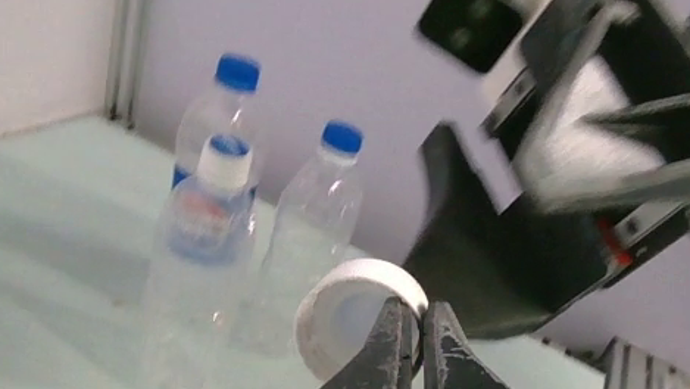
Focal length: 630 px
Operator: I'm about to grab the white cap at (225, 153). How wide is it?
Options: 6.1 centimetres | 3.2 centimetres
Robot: 3.2 centimetres
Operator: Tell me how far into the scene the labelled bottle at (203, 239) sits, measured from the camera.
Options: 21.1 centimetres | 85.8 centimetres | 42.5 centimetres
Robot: 42.5 centimetres
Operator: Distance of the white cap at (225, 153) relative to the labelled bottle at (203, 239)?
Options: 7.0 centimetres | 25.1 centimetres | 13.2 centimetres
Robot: 7.0 centimetres
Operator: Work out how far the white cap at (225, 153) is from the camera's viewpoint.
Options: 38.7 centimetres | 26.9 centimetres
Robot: 38.7 centimetres
